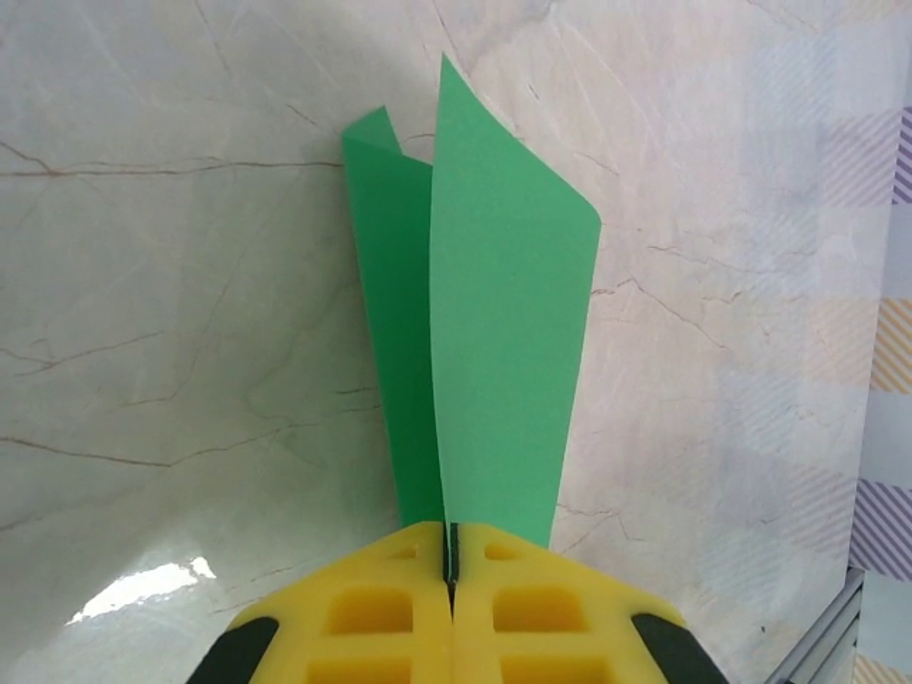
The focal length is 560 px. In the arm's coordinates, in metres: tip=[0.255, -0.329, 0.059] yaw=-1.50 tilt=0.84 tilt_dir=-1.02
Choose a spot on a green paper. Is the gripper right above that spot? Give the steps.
Green paper: at (388, 184)
Where the gripper would land: (321, 493)
Offset right in the image ≈ 0.016 m
Offset up in the image ≈ 0.067 m
Image right, in the arm's axes = (cos(yaw), sin(yaw)) = (cos(-1.50), sin(-1.50)) = (0.071, -0.997)
Image up, in the arm's axes = (-sin(yaw), cos(yaw)) = (0.997, 0.071)
Move = offset right × image right + offset up × image up = 0.016 × (0.071, -0.997) + 0.067 × (0.997, 0.071) = (0.068, -0.011) m
New position = tip + move = (0.255, -0.329) + (0.068, -0.011) = (0.323, -0.340) m
Distance to move = √(0.068² + (-0.011)²) = 0.069 m
Lined up (within 0.02 m)? 0.069 ≥ 0.02, so no
